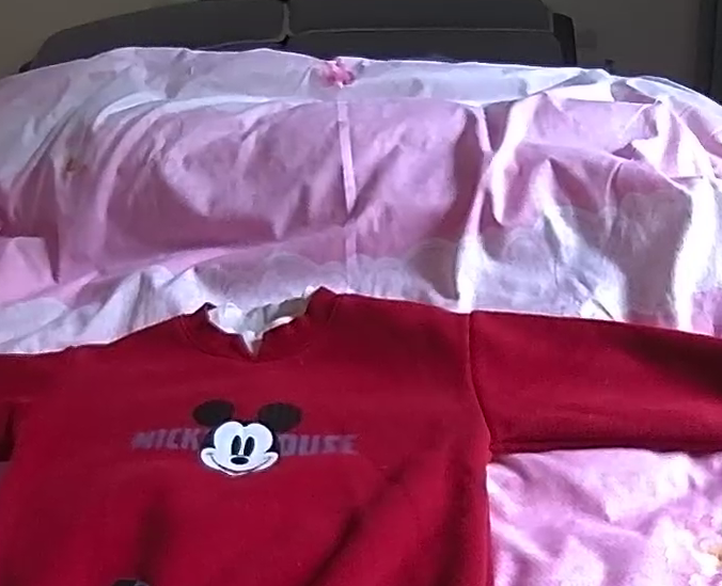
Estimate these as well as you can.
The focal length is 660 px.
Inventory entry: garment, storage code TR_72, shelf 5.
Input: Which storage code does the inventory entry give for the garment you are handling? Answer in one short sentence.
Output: The storage code is TR_72.
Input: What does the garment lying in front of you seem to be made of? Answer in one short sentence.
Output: It seems to be made of a soft, fleecy fabric.
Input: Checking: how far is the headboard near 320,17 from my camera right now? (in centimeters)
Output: Close to 206.0 cm.
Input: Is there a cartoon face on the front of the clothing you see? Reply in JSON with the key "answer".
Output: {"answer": "yes"}
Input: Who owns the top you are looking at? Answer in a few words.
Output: I can't tell from the photo.
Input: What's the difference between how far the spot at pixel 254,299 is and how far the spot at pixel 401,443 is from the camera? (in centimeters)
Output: The spot at pixel 254,299 sits 19.8 cm further back.
